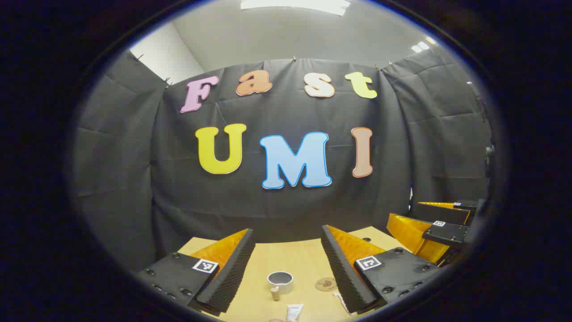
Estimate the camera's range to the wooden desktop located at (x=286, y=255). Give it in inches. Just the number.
22.0

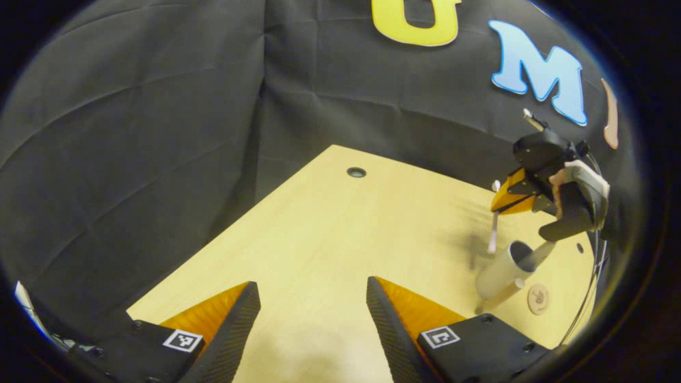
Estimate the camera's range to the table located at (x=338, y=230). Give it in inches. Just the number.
16.7

